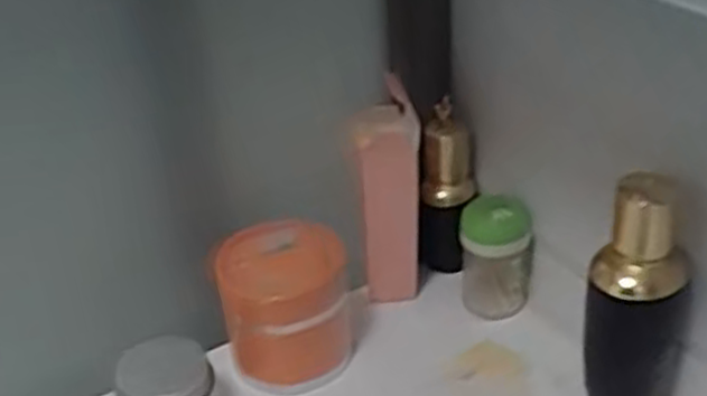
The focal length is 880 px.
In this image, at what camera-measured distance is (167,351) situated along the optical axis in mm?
560

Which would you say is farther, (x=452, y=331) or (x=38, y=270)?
(x=452, y=331)

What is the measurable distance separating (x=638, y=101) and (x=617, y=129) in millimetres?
27

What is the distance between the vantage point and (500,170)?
0.693 m

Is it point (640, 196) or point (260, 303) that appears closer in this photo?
point (640, 196)

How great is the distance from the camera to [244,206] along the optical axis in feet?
1.995

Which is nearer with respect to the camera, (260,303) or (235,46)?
(235,46)

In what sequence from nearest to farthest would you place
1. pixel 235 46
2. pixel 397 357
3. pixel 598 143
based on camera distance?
pixel 235 46 < pixel 397 357 < pixel 598 143

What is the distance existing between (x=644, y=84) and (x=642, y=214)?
244mm

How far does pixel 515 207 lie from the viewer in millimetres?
602

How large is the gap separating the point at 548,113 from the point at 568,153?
1.96 inches

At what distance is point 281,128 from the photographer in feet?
1.695

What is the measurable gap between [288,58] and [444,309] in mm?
289

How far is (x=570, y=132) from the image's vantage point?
2.242 feet

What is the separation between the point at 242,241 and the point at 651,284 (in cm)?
26.4

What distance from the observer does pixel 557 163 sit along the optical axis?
0.700m

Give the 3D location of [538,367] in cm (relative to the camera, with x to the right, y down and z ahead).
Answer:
(12.5, 11.5, 59.5)

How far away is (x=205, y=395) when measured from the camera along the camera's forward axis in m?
0.533

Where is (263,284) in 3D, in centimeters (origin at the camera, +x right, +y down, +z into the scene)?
(-5.8, 5.6, 57.0)

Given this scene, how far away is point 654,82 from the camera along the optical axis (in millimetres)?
669

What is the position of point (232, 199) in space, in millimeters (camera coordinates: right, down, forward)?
(-82, 1, 595)

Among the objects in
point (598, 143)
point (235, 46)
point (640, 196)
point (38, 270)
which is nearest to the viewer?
point (235, 46)

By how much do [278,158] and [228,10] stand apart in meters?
0.241
